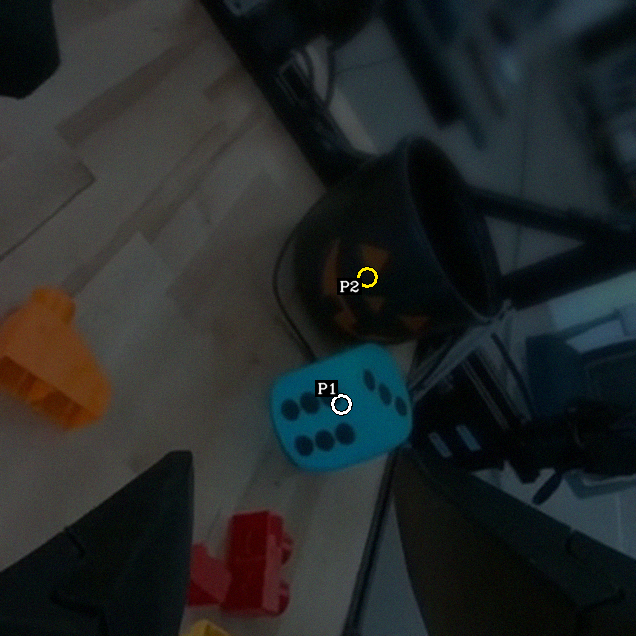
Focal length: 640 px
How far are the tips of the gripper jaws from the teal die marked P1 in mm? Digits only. 357
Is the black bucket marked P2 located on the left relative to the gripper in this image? no
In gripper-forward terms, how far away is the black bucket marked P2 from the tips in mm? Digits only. 419
